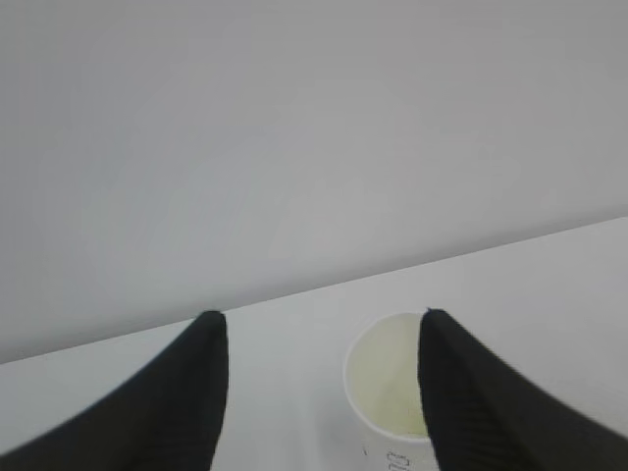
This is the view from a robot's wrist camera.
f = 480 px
[request] How distant is the spot at pixel (130,130) from the cup at (388,377) (centimetres)? Leave out the unit.
[reply] 27.2
[request] What is the distance between the spot at pixel (411,217) and the spot at pixel (340,341), measured point to point (centimetres)? Leave out the unit.
[reply] 14.9
[request] What's the distance to the cup at (388,377) from the camera position (centimetres)? Leave out the unit.
[reply] 31.5
[request] Give me the depth of the spot at pixel (497,257). Measure in centimetres. Leave out the unit.
[reply] 50.0
